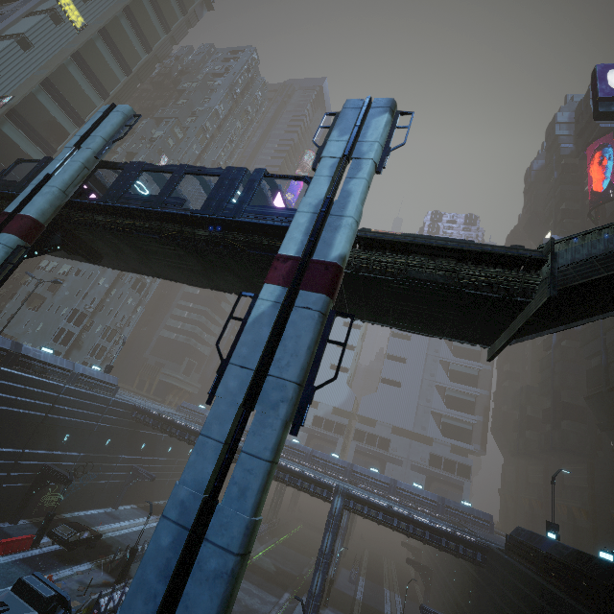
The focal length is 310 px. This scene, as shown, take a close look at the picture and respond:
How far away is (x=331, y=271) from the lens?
28.9 ft

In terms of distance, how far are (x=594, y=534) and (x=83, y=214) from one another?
5743 centimetres

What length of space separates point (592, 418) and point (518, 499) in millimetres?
26159

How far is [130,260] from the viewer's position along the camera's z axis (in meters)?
17.2

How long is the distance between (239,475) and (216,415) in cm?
149

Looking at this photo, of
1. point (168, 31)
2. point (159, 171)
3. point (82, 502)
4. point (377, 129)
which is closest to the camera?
point (377, 129)

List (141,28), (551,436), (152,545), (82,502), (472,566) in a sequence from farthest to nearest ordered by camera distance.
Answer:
(141,28) → (551,436) → (82,502) → (472,566) → (152,545)

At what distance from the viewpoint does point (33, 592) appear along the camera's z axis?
13820 mm

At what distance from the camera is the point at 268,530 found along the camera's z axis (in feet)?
165

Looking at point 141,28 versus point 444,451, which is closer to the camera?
point 141,28

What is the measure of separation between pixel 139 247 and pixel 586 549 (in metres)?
56.5

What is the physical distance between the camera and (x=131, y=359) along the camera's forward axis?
6594 cm

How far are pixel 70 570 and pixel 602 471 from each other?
181ft

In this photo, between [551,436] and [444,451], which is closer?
[551,436]

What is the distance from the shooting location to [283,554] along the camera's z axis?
151 ft

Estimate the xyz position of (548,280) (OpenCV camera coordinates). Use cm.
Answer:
(656, -72, 834)

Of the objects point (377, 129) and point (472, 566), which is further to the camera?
point (472, 566)

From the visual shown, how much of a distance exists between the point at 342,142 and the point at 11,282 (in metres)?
59.5

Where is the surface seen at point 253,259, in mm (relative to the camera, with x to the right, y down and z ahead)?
(-2157, -1924, 12438)

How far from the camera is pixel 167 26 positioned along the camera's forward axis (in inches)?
1982

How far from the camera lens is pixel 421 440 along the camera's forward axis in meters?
67.7

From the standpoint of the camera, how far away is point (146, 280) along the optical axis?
174 ft

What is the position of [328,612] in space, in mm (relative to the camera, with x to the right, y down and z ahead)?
(2240, 31710, 31859)
